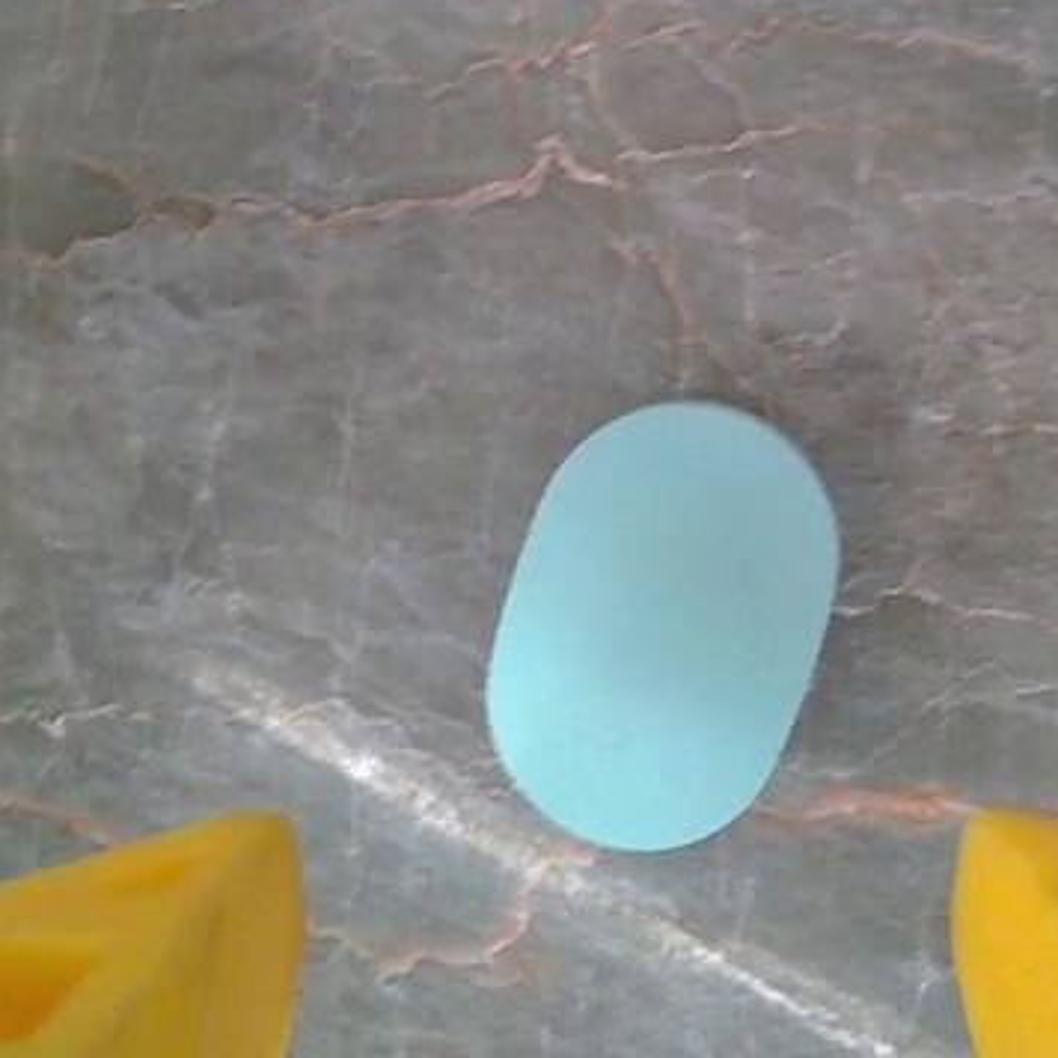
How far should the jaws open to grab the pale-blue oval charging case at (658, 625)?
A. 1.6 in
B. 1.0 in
A.

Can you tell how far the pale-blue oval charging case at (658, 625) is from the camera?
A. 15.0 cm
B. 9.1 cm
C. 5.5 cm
A.

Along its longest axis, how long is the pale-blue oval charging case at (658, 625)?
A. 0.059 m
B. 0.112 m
A.

